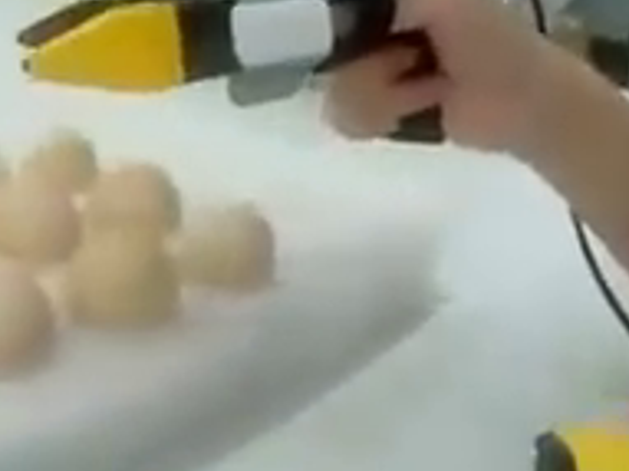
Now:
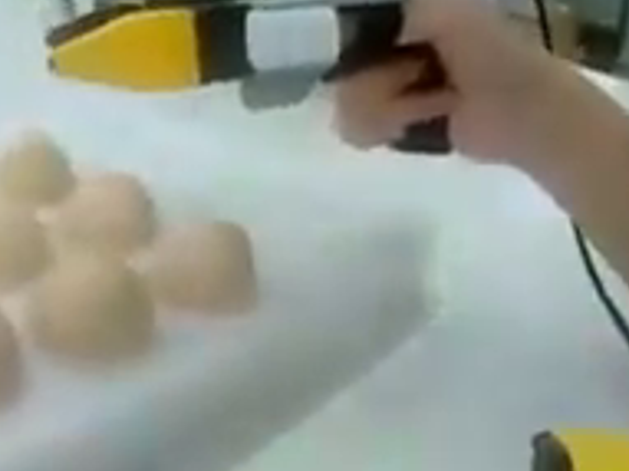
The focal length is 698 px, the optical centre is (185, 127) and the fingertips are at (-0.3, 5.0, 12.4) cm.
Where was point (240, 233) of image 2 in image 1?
[261, 222]
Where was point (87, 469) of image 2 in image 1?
[116, 434]
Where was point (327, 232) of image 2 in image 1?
[343, 224]
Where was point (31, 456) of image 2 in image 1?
[61, 421]
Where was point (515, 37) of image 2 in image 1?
[508, 21]
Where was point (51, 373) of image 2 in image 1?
[83, 342]
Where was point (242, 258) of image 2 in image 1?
[263, 244]
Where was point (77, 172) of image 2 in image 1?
[101, 164]
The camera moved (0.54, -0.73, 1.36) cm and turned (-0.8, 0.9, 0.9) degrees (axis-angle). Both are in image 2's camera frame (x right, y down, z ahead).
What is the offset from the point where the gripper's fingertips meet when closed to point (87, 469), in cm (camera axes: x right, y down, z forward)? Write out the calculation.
Same point in image 1: (116, 434)
Lens distortion: too large to triangulate
Depth ≈ 16.9 cm
Right of the camera ≈ -2.6 cm
Down from the camera ≈ 9.1 cm
From the fingertips = (right, down, depth) − fingertips = (-2.6, 9.1, 16.9) − (-0.3, 5.0, 12.4) = (-2.3, 4.1, 4.5) cm
Is that point where the fingertips would close? no
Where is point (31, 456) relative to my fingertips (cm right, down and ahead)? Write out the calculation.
Same point in image 1: (61, 421)
Lens distortion: too large to triangulate
Depth ≈ 15.9 cm
Right of the camera ≈ -3.9 cm
Down from the camera ≈ 8.3 cm
From the fingertips = (right, down, depth) − fingertips = (-3.9, 8.3, 15.9) − (-0.3, 5.0, 12.4) = (-3.6, 3.3, 3.5) cm
Is that point where the fingertips would close? no
